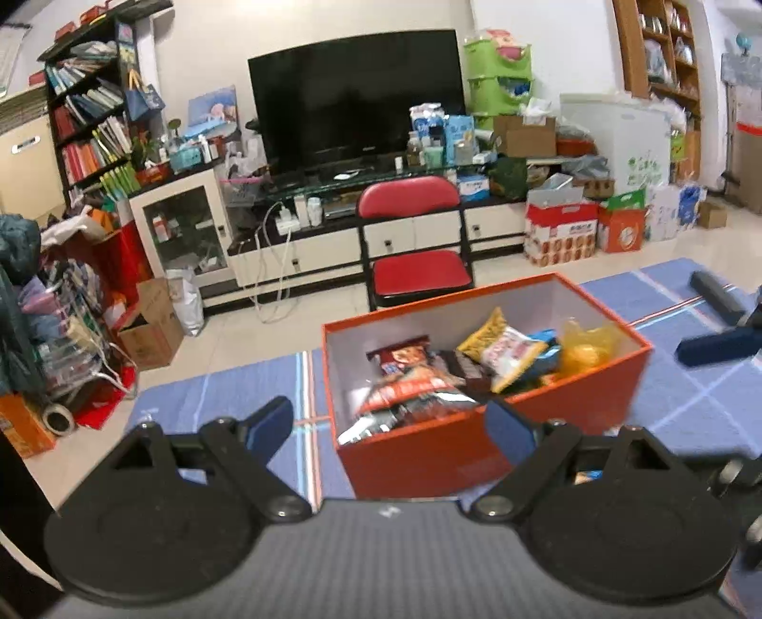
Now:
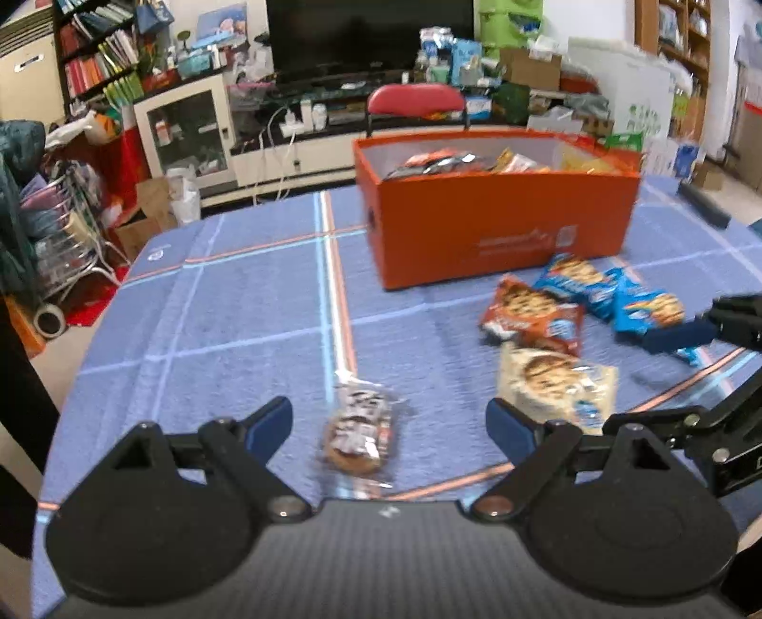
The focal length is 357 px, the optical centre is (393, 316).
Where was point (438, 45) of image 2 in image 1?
[430, 123]
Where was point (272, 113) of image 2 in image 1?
[267, 209]
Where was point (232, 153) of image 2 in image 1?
[229, 253]
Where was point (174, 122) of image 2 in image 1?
[171, 216]
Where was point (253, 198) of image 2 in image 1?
[254, 299]
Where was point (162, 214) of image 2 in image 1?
[165, 318]
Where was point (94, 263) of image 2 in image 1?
[99, 368]
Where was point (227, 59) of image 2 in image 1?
[218, 151]
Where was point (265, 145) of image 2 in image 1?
[262, 246]
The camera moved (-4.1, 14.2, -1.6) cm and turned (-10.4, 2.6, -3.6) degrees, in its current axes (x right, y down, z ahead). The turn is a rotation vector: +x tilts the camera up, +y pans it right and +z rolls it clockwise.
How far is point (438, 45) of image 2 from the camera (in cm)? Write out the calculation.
Match in image 1: (430, 123)
Lens distortion: too large to triangulate
Depth by eye ~ 130.8 cm
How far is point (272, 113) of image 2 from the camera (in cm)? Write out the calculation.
Match in image 1: (267, 209)
Lens distortion: too large to triangulate
Depth by eye ~ 135.4 cm
